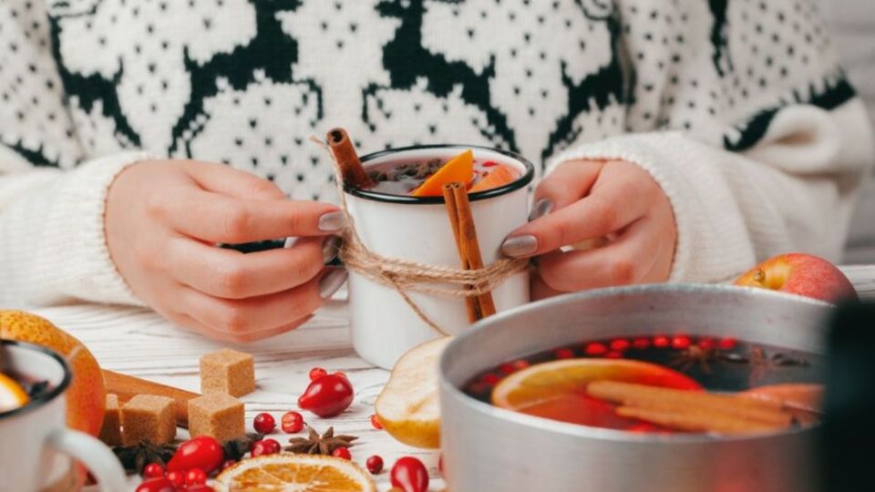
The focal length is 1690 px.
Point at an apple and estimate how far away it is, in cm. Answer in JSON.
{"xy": [800, 277], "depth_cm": 76.4}
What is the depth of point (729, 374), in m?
0.585
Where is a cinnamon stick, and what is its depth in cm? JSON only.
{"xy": [467, 244], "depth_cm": 73.6}
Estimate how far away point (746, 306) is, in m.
0.600
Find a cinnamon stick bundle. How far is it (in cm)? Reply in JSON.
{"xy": [692, 408], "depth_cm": 54.8}
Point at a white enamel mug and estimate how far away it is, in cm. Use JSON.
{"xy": [427, 247], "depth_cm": 74.7}
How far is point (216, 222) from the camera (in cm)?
79.9
